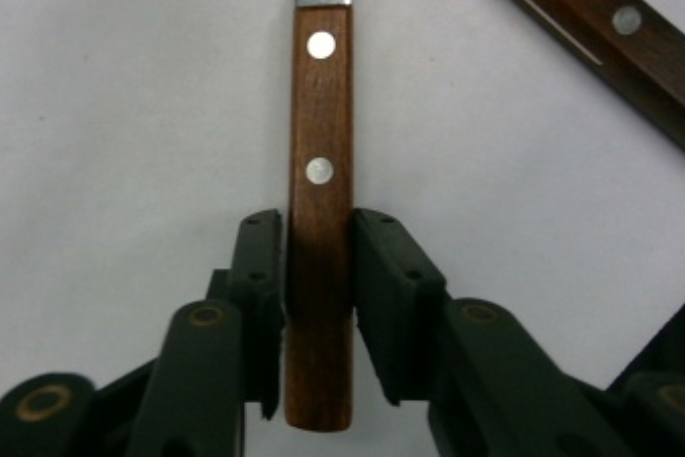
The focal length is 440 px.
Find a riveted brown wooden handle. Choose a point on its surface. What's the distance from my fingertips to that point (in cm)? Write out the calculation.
Where the fingertips would meet: at (317, 243), depth ≈ 11.4 cm
Riveted brown wooden handle: at (318, 336), depth ≈ 9.1 cm
Forward = object depth − fingertip depth = 9.1 − 11.4 = -2.3 cm
Right of the fingertips ≈ -0.2 cm
Down from the fingertips ≈ 1.8 cm
Distance = √(forward² + right² + down²) = √((-2.3)² + (-0.2)² + 1.8²) = 2.9 cm
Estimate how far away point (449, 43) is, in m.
0.106
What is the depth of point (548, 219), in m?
0.109
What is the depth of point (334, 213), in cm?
9.1
